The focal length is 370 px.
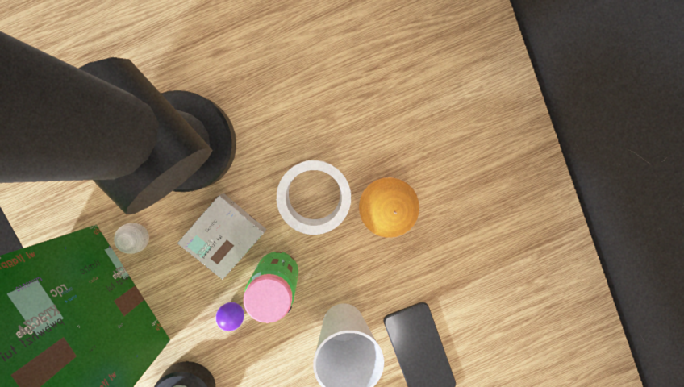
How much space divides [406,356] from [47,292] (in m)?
0.476

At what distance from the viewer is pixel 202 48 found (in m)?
0.514

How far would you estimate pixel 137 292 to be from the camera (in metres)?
0.540

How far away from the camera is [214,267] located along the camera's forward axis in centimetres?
52.1

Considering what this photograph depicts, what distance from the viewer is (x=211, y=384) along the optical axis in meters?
0.551

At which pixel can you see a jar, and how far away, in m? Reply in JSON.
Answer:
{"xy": [272, 287], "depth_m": 0.440}

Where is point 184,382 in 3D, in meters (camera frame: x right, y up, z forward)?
(-0.226, -0.271, 0.529)

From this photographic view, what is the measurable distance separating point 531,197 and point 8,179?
596 mm

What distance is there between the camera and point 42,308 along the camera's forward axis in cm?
38.5

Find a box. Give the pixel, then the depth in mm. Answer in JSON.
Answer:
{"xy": [222, 235], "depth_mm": 517}

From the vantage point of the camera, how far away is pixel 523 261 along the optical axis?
576 mm

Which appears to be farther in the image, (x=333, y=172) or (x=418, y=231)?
(x=418, y=231)

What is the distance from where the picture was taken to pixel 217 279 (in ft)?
1.808

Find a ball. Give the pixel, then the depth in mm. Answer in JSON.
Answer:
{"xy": [131, 238], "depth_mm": 497}

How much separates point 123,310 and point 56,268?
103 mm

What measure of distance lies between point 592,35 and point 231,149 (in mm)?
466

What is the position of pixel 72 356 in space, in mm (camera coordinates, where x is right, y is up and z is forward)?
(-284, -173, 390)

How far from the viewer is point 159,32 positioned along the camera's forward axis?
1.667 feet

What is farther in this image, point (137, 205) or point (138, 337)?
point (138, 337)

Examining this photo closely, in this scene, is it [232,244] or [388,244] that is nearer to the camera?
[232,244]
